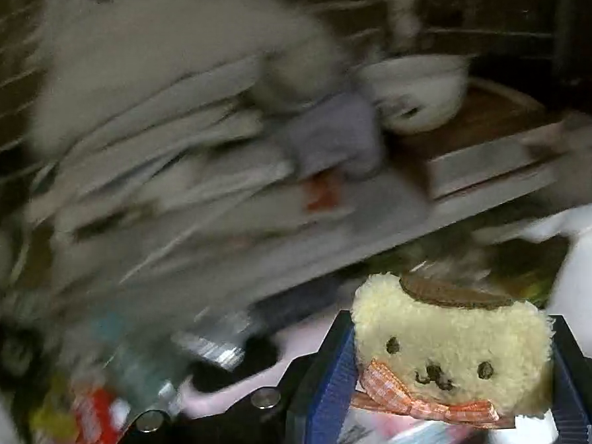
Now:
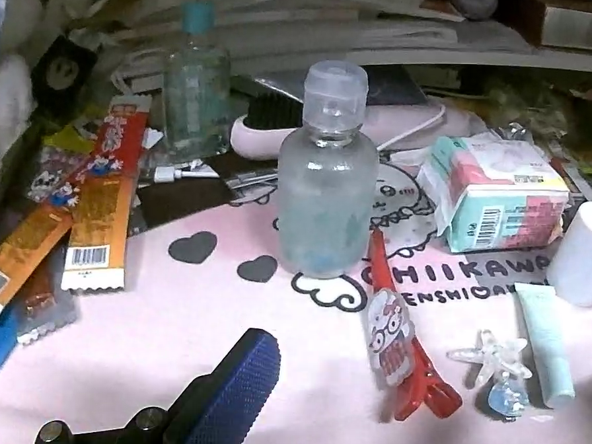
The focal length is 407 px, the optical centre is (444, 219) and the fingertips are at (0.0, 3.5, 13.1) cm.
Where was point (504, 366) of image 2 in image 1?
out of view
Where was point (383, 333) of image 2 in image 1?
out of view
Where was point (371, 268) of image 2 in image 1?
out of view
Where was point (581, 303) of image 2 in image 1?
out of view
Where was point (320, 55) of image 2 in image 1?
[229, 300]
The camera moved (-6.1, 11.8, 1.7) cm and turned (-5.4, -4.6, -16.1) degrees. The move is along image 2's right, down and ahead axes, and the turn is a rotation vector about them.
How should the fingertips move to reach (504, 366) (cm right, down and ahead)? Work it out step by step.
Match in image 1: out of view, so can't triangulate
Depth by eye ≈ 18.2 cm
Right of the camera ≈ 2.8 cm
Down from the camera ≈ 6.9 cm
From the fingertips = (right, down, depth) - fingertips = (2.8, 6.9, 18.2) - (0.0, 3.5, 13.1) = (2.8, 3.4, 5.1) cm
Would the fingertips close on that exact spot? no
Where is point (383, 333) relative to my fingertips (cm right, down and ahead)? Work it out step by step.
Match in image 1: out of view, so can't triangulate
Depth by eye ≈ 17.5 cm
Right of the camera ≈ -2.7 cm
Down from the camera ≈ 5.1 cm
From the fingertips = (right, down, depth) - fingertips = (-2.7, 5.1, 17.5) - (0.0, 3.5, 13.1) = (-2.7, 1.6, 4.4) cm
Would the fingertips close on that exact spot? no
